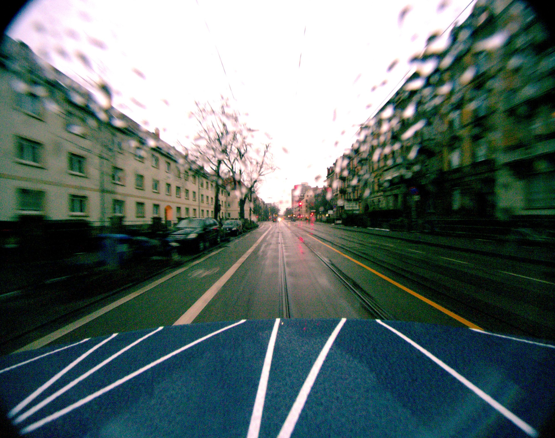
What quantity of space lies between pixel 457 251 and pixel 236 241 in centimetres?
1306

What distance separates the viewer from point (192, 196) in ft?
109

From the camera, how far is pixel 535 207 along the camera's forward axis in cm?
1293

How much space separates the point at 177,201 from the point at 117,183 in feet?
33.4

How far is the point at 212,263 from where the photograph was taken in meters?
7.73

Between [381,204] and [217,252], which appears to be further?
[381,204]

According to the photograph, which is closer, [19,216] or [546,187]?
[19,216]

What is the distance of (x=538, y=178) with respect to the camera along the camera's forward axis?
13.0 m

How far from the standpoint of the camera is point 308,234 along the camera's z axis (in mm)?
17788

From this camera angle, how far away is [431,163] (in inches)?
867

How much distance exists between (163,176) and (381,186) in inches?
1329

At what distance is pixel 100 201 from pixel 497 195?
105 ft

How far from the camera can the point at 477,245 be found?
970 centimetres

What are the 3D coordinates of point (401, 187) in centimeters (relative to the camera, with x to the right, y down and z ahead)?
(1531, -417, 2434)

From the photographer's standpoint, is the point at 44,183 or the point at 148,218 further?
the point at 148,218

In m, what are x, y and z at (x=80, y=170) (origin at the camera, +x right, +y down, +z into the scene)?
(-15.32, -3.88, 15.07)

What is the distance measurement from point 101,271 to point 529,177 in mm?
24474

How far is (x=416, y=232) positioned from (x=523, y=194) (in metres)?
6.74

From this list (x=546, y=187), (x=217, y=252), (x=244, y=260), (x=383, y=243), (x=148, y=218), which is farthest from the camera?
(x=148, y=218)

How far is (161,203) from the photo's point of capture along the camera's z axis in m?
24.6

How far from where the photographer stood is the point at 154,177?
75.7ft

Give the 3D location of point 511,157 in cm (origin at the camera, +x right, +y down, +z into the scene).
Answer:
(1616, -439, 1350)

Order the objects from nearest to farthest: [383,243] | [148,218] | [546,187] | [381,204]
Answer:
1. [383,243]
2. [546,187]
3. [148,218]
4. [381,204]
